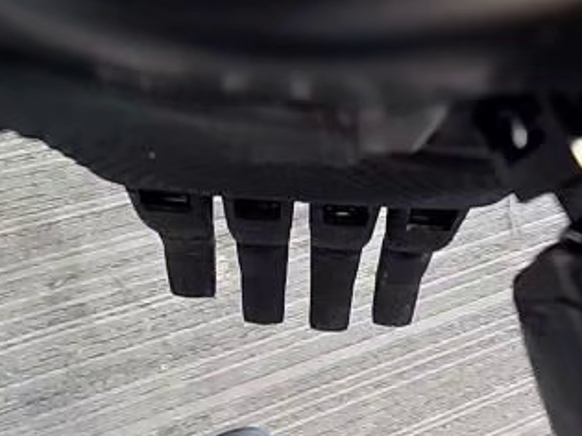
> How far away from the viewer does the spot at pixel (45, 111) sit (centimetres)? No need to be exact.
7
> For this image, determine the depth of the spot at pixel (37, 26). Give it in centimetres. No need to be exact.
6
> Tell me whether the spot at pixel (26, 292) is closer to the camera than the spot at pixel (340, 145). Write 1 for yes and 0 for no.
0
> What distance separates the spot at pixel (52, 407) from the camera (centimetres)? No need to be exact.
55
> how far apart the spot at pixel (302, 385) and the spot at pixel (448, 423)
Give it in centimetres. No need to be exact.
17
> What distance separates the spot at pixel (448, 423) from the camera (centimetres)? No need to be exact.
59
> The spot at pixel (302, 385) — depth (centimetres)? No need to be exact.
58
